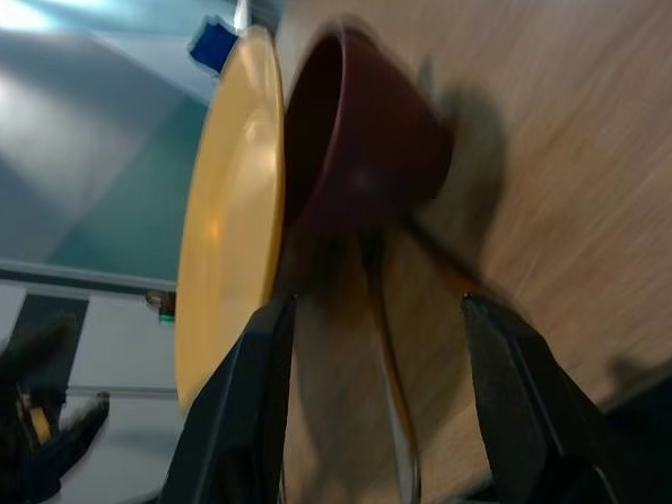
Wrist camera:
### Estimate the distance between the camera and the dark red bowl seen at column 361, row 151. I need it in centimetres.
18.0

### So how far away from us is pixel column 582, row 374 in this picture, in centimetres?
14.1

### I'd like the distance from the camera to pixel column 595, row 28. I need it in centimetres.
15.3

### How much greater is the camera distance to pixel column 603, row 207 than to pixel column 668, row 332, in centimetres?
2.1

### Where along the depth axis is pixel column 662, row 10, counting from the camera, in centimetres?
13.3

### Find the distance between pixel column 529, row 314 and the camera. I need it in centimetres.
16.3

